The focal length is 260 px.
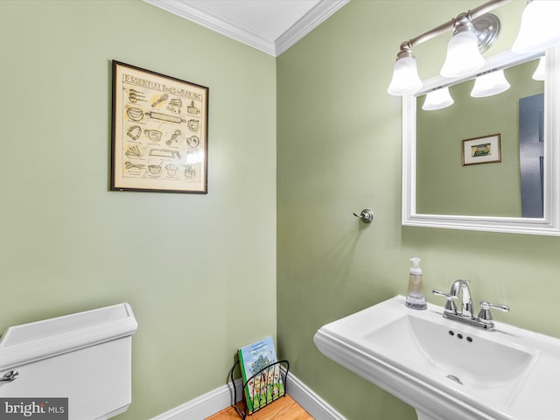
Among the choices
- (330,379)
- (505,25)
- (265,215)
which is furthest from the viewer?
(265,215)

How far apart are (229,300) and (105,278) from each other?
709mm

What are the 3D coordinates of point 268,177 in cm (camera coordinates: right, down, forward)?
(-8, -23, 182)

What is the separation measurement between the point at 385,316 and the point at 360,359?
0.31 m

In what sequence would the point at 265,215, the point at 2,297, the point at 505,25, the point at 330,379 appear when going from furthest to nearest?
the point at 265,215
the point at 330,379
the point at 2,297
the point at 505,25

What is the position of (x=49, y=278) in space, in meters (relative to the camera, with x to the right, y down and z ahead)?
(-1.01, 0.30, 1.13)

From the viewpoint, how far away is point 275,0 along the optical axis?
4.70 ft

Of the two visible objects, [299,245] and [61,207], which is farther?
[299,245]

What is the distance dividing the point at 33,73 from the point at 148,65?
1.57 feet

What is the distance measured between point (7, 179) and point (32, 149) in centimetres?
15

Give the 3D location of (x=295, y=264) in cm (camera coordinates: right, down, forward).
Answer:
(10, 36, 171)

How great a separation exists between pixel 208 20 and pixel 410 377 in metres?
1.93

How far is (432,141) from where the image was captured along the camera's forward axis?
3.44ft

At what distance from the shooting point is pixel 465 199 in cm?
97

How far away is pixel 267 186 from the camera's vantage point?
1.82 m

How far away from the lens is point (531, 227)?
2.66ft

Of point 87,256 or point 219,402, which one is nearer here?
point 87,256

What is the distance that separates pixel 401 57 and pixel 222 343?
1.77m

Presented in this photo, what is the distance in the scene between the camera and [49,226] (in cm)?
112

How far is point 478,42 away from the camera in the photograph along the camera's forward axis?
2.98 feet

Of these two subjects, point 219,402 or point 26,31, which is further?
point 219,402

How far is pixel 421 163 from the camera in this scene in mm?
1086

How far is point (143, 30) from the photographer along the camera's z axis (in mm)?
1342
